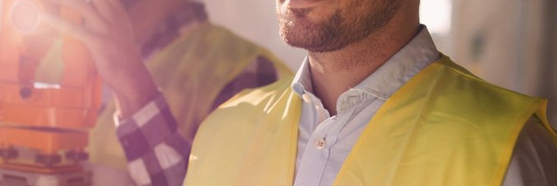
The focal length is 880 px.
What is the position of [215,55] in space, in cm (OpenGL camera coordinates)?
(-13, 8, -184)

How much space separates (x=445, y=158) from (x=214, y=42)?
91cm

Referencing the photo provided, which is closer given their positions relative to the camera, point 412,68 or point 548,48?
point 412,68

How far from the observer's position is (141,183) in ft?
4.96

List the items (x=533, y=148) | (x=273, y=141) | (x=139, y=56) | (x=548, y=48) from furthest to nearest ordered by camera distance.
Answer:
(x=548, y=48) → (x=139, y=56) → (x=273, y=141) → (x=533, y=148)

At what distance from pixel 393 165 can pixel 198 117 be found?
2.56 feet

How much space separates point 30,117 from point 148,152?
20 cm

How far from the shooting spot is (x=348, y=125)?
3.83 ft

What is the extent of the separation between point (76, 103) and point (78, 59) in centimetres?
7

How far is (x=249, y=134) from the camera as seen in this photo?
49.5 inches

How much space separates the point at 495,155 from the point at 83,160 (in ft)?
2.50

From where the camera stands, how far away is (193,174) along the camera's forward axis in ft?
4.22

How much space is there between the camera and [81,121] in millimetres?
1444

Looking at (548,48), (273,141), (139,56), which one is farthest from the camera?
(548,48)

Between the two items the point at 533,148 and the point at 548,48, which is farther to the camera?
the point at 548,48

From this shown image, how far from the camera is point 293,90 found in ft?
4.12

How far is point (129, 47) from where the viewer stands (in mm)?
1423

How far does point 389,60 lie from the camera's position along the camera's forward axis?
1.18m

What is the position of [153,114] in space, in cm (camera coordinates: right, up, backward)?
(-20, -4, -143)

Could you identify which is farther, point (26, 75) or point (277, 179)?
point (26, 75)

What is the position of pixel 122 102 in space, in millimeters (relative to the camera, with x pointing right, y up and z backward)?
(-258, -16, -1444)

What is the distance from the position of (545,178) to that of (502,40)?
7.97 meters

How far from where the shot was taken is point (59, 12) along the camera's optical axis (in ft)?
4.48
